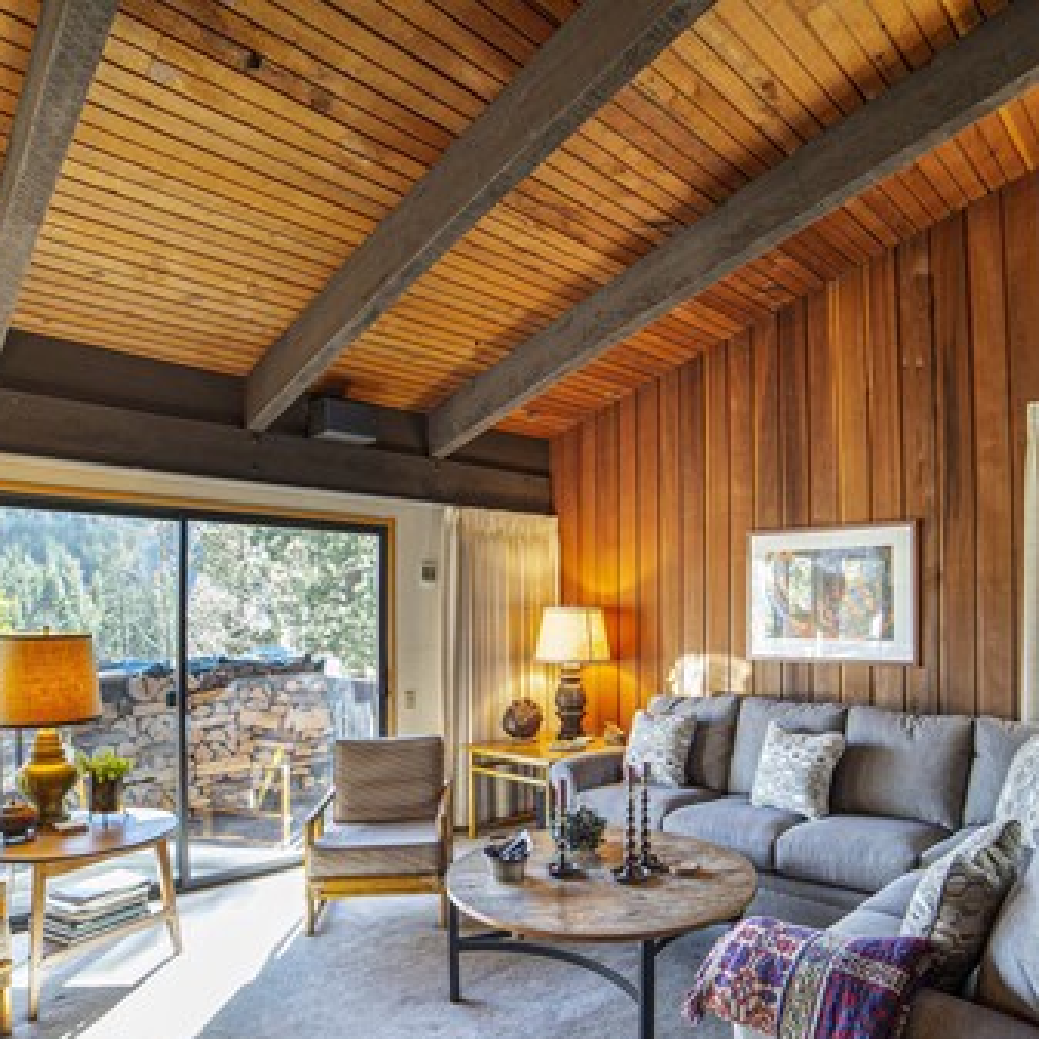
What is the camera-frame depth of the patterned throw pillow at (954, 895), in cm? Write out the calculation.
Edge pixels: (1010, 818), (931, 985)
Actual size across the view ≈ 42.8 cm
Size in pixels = √((1010 - 931)² + (985 - 818)²) = 185 px
Focal length ≈ 780 px
Distance from the camera = focal length · actual size / size in pixels = 780 · 42.8 / 185 = 180.5 cm
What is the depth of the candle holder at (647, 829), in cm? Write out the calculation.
Edge pixels: (643, 765), (661, 873)
Actual size across the view ≈ 41.2 cm
Size in pixels = √((661 - 643)² + (873 - 765)²) = 109 px
Distance from the camera = focal length · actual size / size in pixels = 780 · 41.2 / 109 = 294.8 cm
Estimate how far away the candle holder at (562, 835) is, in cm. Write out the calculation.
Edge pixels: (555, 781), (569, 879)
Actual size across the view ≈ 36.8 cm
Size in pixels = √((569 - 555)² + (879 - 781)²) = 99 px
Distance from the camera = focal length · actual size / size in pixels = 780 · 36.8 / 99 = 289.9 cm
